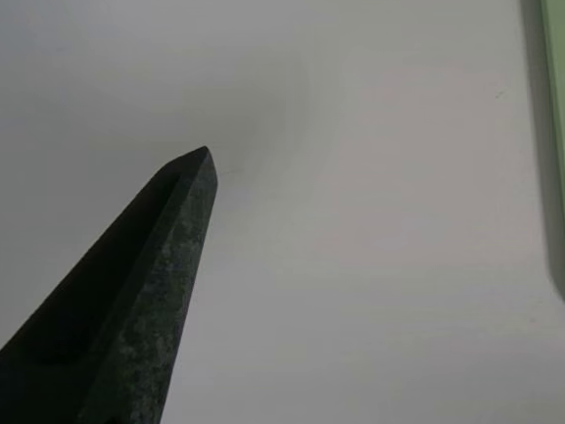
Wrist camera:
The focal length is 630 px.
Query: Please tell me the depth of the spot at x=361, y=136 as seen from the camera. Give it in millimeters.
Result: I'd estimate 283 millimeters.
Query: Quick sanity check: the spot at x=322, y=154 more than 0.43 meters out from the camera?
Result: no
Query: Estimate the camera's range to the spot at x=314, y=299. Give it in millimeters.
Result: Somewhere near 284 millimeters.
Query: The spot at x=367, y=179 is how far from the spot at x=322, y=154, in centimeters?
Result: Just about 2.3 centimeters.
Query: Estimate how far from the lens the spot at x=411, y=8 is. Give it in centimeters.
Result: 28.2 centimeters, roughly.
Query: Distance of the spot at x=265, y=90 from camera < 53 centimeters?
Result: yes
